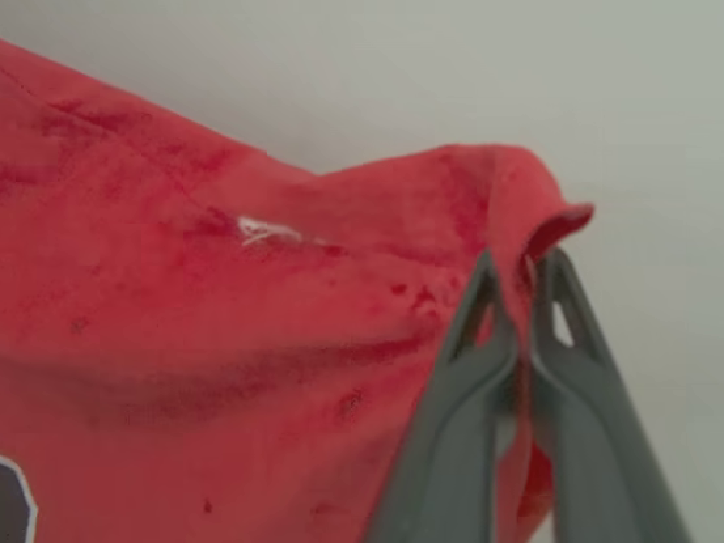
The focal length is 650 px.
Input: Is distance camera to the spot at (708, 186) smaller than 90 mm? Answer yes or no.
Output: no
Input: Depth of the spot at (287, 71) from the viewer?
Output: 282 mm
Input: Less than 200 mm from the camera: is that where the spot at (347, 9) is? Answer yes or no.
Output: no
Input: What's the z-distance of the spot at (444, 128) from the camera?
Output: 262 mm
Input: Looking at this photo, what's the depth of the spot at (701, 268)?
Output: 240 mm
